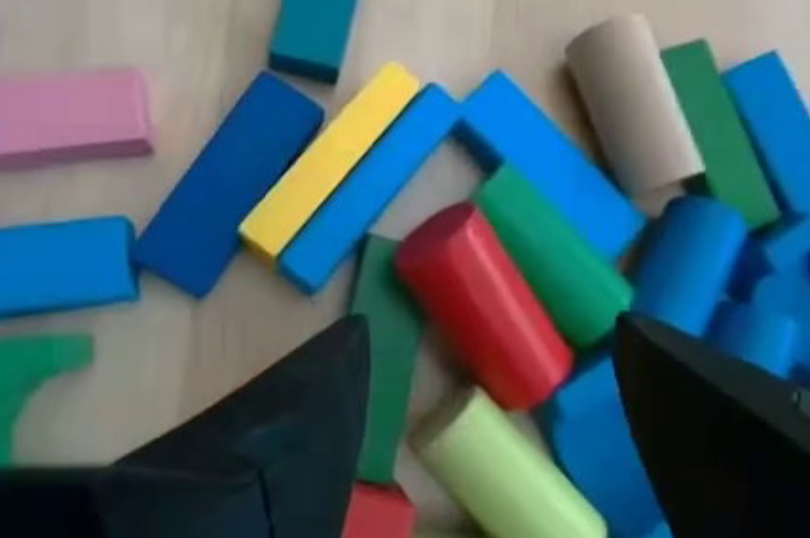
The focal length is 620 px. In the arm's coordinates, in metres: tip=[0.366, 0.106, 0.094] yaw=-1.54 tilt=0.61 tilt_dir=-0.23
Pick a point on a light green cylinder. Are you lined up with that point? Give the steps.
Light green cylinder: pixel (511, 487)
Going straight down, the gripper lands at: (416, 369)
Gap right in the picture: about 0.027 m
Gap up in the picture: about -0.035 m
Picture right, in the arm's axes = (cos(yaw), sin(yaw)) = (cos(-1.54), sin(-1.54)) = (0.031, -1.000)
Picture up, in the arm's axes = (-sin(yaw), cos(yaw)) = (1.000, 0.031)
Move = gap right * picture right + gap up * picture up = 0.027 * (0.031, -1.000) + (-0.035) * (1.000, 0.031) = (-0.034, -0.028) m
Target = tip + move = (0.366, 0.106) + (-0.034, -0.028) = (0.332, 0.078) m
Distance to move = sqrt((-0.034)^2 + (-0.028)^2) = 0.044 m
Lined up (within 0.02 m)? 0.044 >= 0.02, so no
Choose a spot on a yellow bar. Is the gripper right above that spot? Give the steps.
Yellow bar: pixel (331, 161)
Going straight down, the gripper lands at: (416, 369)
Gap right in the picture: about -0.028 m
Gap up in the picture: about 0.061 m
Picture right, in the arm's axes = (cos(yaw), sin(yaw)) = (cos(-1.54), sin(-1.54)) = (0.031, -1.000)
Picture up, in the arm's axes = (-sin(yaw), cos(yaw)) = (1.000, 0.031)
Move = gap right * picture right + gap up * picture up = -0.028 * (0.031, -1.000) + 0.061 * (1.000, 0.031) = (0.060, 0.030) m
Target = tip + move = (0.366, 0.106) + (0.060, 0.030) = (0.426, 0.136) m
Distance to move = sqrt(0.060^2 + 0.030^2) = 0.067 m
Lined up (within 0.02 m)? 0.067 >= 0.02, so no
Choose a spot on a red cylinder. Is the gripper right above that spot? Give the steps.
Red cylinder: pixel (486, 302)
Going straight down, the gripper lands at: (416, 369)
Gap right in the picture: about 0.018 m
Gap up in the picture: about 0.018 m
Picture right, in the arm's axes = (cos(yaw), sin(yaw)) = (cos(-1.54), sin(-1.54)) = (0.031, -1.000)
Picture up, in the arm's axes = (-sin(yaw), cos(yaw)) = (1.000, 0.031)
Move = gap right * picture right + gap up * picture up = 0.018 * (0.031, -1.000) + 0.018 * (1.000, 0.031) = (0.019, -0.017) m
Target = tip + move = (0.366, 0.106) + (0.019, -0.017) = (0.385, 0.089) m
Distance to move = sqrt(0.019^2 + (-0.017)^2) = 0.025 m
Lined up (within 0.02 m)? 0.025 >= 0.02, so no
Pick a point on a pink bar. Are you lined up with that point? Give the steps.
Pink bar: pixel (0, 118)
Going straight down, the gripper lands at: (416, 369)
Gap right in the picture: about -0.125 m
Gap up in the picture: about 0.071 m
Picture right, in the arm's axes = (cos(yaw), sin(yaw)) = (cos(-1.54), sin(-1.54)) = (0.031, -1.000)
Picture up, in the arm's axes = (-sin(yaw), cos(yaw)) = (1.000, 0.031)
Move = gap right * picture right + gap up * picture up = -0.125 * (0.031, -1.000) + 0.071 * (1.000, 0.031) = (0.067, 0.127) m
Target = tip + move = (0.366, 0.106) + (0.067, 0.127) = (0.433, 0.233) m
Distance to move = sqrt(0.067^2 + 0.127^2) = 0.144 m
Lined up (within 0.02 m)? 0.144 >= 0.02, so no
